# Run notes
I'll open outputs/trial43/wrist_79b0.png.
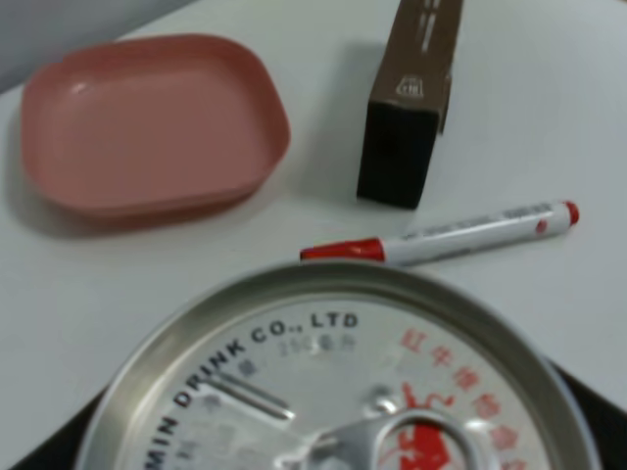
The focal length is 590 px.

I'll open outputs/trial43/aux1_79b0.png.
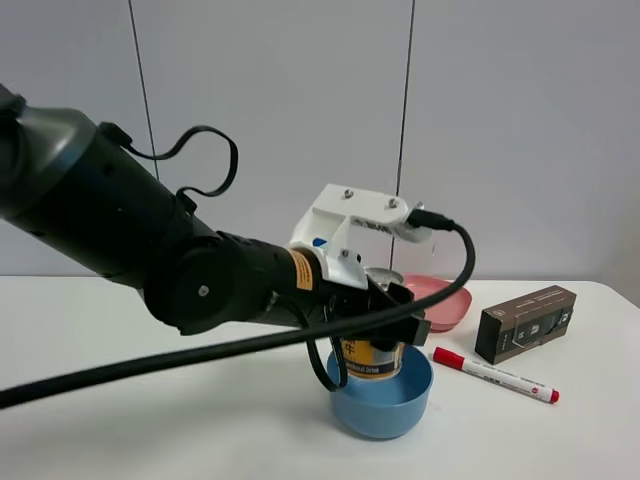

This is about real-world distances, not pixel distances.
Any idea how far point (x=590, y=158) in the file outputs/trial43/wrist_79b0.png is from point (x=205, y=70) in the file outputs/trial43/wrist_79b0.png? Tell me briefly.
Just about 0.289 m.
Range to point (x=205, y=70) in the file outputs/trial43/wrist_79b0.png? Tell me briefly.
0.460 m from the camera.
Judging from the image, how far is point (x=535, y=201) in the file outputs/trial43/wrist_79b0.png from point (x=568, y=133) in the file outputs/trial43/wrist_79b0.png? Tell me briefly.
That's roughly 0.082 m.
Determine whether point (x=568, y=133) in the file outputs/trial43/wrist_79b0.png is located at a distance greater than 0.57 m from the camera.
No
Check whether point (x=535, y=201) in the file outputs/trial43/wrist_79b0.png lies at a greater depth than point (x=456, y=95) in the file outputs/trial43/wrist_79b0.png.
No
